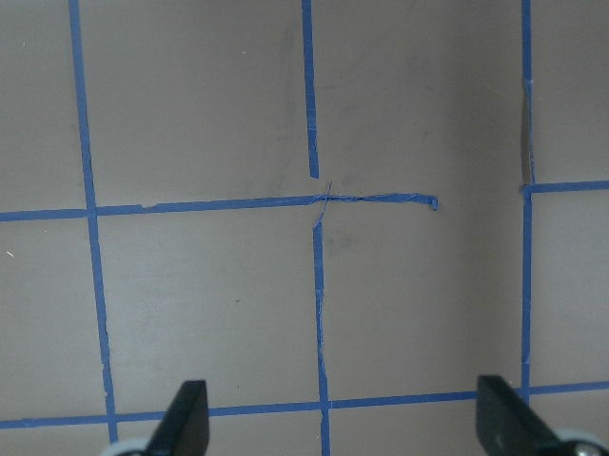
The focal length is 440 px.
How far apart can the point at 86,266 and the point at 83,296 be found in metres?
0.035

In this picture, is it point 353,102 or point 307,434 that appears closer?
point 353,102

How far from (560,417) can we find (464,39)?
0.455 metres

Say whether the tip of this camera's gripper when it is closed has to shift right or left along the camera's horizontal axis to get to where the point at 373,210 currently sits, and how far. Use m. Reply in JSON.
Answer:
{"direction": "right", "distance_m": 0.063}

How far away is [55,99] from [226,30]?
0.196 metres

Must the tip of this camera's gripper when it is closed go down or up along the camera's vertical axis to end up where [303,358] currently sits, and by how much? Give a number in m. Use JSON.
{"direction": "down", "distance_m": 0.091}

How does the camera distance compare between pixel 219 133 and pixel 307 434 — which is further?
pixel 307 434

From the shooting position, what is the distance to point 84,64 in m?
0.465

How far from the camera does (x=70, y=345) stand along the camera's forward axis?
0.498 meters

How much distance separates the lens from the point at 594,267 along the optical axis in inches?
20.00

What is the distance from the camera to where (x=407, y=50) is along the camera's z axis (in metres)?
0.474

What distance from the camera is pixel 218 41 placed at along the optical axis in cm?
46.7

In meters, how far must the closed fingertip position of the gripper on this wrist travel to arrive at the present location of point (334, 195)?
0.343

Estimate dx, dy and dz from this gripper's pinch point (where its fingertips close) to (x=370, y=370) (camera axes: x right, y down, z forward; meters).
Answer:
(0.063, 0.106, 0.352)

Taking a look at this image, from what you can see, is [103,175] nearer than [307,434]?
Yes

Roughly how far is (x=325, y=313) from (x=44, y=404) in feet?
1.113

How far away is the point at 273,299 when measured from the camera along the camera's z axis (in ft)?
1.640

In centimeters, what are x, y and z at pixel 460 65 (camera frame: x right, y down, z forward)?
(16.7, -17.8, 47.7)

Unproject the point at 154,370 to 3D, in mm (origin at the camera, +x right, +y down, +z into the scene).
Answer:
(-173, 162, 504)

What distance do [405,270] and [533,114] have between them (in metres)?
0.222

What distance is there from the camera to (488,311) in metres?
0.510

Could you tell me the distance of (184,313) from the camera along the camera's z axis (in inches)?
19.61

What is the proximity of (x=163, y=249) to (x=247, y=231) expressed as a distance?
0.096 meters

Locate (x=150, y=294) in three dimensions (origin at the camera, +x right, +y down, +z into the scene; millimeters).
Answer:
(-173, 73, 494)

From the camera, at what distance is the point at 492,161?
491 mm
